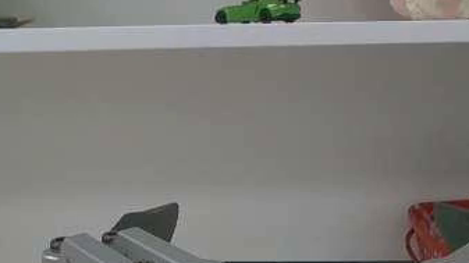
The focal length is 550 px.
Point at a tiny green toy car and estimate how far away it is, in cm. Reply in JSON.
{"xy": [266, 7], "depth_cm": 46.8}
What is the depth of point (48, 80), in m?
0.662
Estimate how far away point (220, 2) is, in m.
0.668
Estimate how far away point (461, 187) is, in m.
0.721
